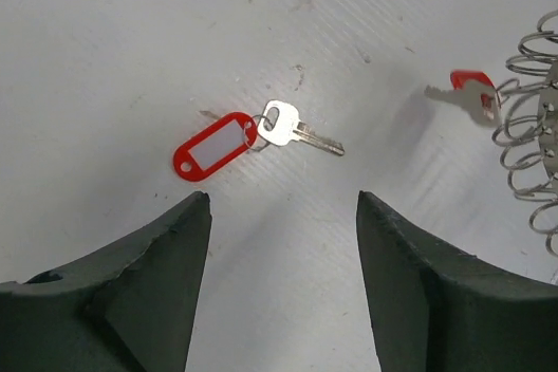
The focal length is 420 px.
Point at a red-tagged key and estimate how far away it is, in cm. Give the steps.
Pixel: (231, 134)
Endpoints: (177, 172), (252, 121)
Size in pixels = √((252 − 177)² + (172 − 121)²) = 91 px
Actual size ≈ 4.9 cm
Distance = focal length × actual size ÷ size in pixels = 420 × 4.9 ÷ 91 = 22.6 cm
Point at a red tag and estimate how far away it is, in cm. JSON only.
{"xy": [459, 76], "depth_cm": 26.2}
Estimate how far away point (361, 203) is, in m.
0.140
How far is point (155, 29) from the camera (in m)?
0.223
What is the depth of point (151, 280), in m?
0.084
